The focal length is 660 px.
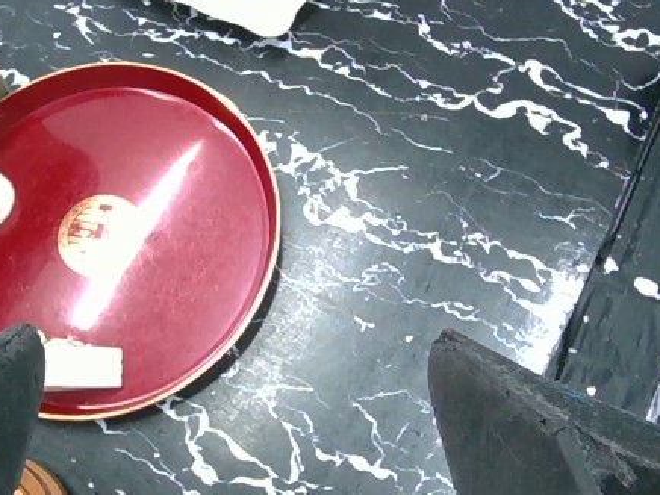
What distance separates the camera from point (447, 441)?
140 mm

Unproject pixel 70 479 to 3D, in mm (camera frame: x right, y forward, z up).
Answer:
(-192, 459, -171)

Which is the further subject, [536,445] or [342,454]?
[342,454]

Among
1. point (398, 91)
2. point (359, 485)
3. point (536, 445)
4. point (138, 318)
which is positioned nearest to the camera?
point (536, 445)

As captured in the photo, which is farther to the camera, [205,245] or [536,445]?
[205,245]

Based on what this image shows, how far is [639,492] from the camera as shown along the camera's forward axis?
7.5cm

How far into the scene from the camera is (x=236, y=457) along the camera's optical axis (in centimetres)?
46.7

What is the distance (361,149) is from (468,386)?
438 millimetres

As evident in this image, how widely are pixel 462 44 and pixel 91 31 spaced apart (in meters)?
0.336

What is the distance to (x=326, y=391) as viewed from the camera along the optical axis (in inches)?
19.05

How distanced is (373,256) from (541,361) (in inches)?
5.61

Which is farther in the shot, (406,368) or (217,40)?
(217,40)

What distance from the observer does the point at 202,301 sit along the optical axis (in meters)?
0.502

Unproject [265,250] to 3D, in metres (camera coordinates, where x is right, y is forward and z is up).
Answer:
(-0.052, 0.512, -0.002)

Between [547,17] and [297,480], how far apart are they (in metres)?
0.439

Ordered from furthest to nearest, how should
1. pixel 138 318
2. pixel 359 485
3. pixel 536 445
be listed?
pixel 138 318
pixel 359 485
pixel 536 445

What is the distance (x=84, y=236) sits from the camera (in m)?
0.519

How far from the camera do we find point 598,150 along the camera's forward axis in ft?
1.806

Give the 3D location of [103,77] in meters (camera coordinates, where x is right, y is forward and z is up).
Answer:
(-0.199, 0.556, 0.149)

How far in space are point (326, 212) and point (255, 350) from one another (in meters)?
0.124

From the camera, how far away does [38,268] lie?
1.668 feet

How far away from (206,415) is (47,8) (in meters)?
0.416

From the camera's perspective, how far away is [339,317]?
50.3cm
